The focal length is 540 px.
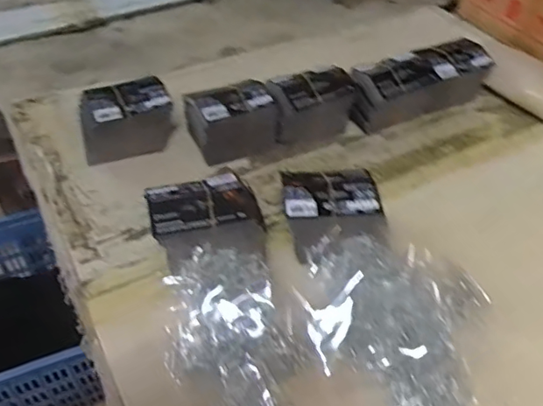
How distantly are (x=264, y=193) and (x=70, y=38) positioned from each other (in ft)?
1.642

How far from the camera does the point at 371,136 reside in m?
0.743

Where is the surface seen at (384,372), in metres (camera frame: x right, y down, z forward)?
(0.099, 0.149, 0.479)

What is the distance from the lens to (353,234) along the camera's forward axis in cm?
54.4

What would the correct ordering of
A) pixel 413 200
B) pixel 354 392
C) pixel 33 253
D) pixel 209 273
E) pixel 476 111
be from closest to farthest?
pixel 354 392
pixel 209 273
pixel 413 200
pixel 476 111
pixel 33 253

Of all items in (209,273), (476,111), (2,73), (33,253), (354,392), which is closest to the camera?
(354,392)

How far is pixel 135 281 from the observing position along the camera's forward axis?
557 millimetres

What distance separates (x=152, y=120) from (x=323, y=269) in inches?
11.89

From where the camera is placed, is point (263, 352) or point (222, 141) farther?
point (222, 141)

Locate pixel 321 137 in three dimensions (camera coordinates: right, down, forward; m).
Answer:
(0.067, -0.086, 0.721)

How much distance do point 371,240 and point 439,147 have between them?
0.242m

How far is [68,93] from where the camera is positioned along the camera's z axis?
0.799 meters

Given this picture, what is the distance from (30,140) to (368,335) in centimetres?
50.7

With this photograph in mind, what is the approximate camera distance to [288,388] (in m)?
0.478

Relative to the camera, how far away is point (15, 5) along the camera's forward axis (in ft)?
3.273

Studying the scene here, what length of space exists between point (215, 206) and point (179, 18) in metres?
0.587

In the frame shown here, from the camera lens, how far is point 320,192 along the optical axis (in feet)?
1.816

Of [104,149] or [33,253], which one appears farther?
[33,253]

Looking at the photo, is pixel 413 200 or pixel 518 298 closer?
pixel 518 298

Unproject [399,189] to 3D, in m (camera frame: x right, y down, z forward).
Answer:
(0.156, -0.017, 0.663)

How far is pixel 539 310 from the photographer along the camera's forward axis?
1.781 ft

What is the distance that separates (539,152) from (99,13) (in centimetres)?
75.2

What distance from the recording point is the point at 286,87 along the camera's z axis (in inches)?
27.55
